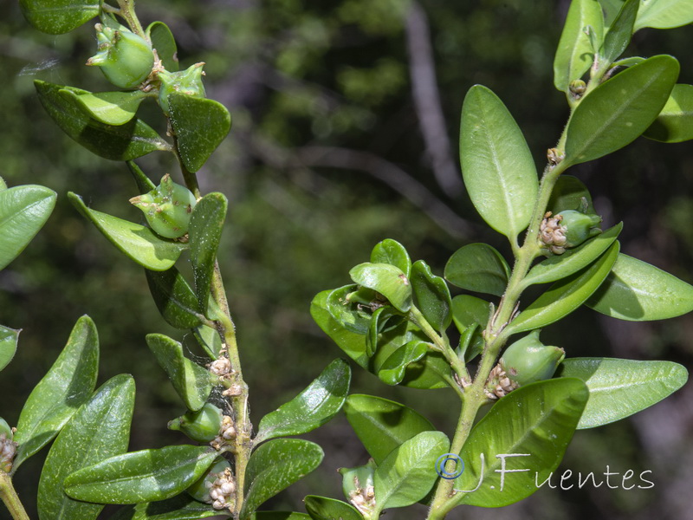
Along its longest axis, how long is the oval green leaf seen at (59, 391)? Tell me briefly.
Around 0.7 inches long.

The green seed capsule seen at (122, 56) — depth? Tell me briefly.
It's about 4.5 inches away.

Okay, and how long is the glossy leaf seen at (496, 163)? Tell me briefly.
Roughly 0.7 inches.

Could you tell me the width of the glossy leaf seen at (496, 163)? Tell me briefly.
Approximately 0.3 inches.

